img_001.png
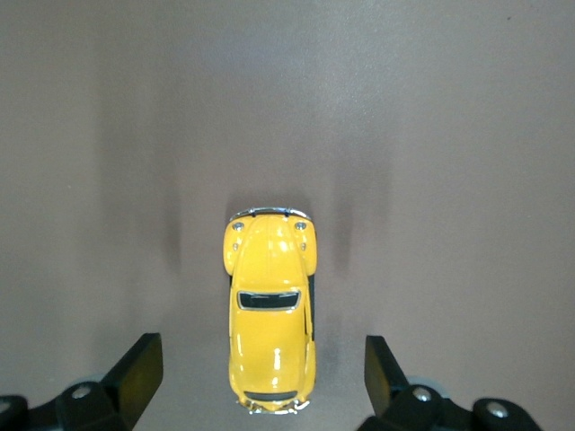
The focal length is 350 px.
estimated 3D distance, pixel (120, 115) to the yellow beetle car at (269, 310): 124 mm
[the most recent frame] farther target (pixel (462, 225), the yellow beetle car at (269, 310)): pixel (462, 225)
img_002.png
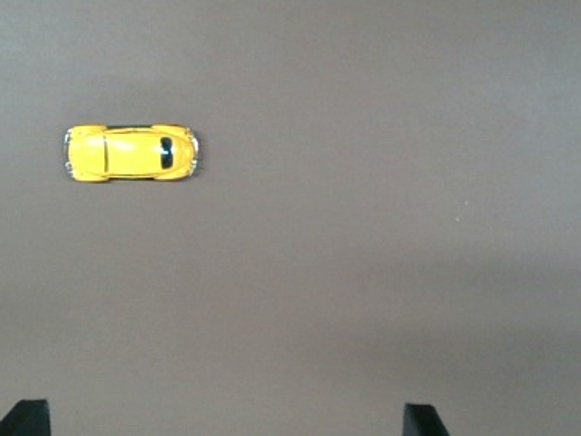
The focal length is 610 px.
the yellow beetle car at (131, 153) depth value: 485 mm
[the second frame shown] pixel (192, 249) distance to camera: 530 mm
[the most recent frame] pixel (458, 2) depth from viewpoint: 512 mm
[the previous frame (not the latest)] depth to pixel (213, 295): 192 mm
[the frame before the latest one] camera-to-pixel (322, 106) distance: 179 mm
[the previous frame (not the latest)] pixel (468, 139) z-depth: 182 mm
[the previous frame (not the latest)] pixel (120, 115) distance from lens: 177 mm
